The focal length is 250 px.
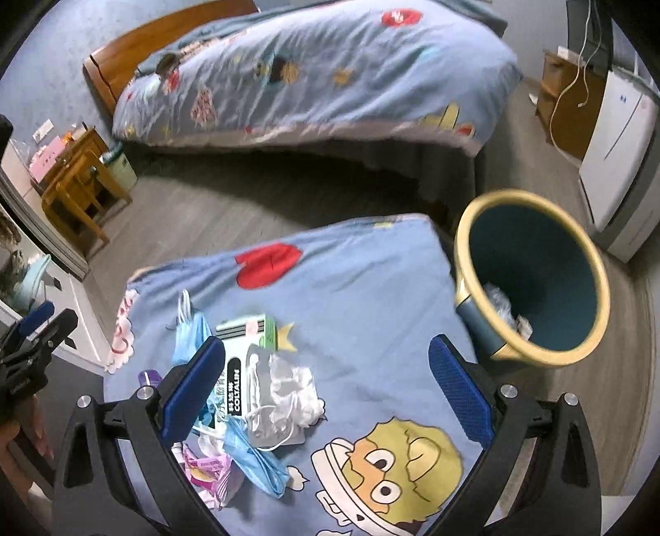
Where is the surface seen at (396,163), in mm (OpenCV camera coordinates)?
(150, -228, 498)

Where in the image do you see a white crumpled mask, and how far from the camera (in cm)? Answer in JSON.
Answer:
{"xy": [295, 389], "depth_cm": 19.7}

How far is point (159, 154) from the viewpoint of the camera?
1236mm

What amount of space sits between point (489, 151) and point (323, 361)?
3.284 feet

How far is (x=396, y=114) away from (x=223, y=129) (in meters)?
0.564

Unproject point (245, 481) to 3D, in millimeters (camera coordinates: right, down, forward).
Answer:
(-86, 223, 187)

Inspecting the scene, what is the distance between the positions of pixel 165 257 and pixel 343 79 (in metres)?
0.746

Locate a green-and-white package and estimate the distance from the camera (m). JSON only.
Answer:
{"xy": [247, 330], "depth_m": 0.263}

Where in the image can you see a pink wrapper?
(205, 473)

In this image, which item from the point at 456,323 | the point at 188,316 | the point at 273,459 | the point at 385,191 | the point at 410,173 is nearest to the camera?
the point at 273,459

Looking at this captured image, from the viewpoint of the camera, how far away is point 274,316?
0.955ft

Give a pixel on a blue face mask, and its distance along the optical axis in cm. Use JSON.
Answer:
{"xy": [187, 339], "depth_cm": 26.6}

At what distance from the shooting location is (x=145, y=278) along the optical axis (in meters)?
0.353

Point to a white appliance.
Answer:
(619,152)

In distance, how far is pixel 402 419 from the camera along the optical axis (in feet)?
0.676

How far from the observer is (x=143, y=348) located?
11.37 inches

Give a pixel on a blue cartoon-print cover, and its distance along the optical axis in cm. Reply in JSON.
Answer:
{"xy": [370, 288], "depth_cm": 28.7}

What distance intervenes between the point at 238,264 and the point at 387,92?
34.8 cm

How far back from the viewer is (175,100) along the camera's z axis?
67.7 centimetres

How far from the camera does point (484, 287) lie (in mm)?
407

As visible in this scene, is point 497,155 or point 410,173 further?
point 497,155

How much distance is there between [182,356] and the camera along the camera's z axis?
240mm
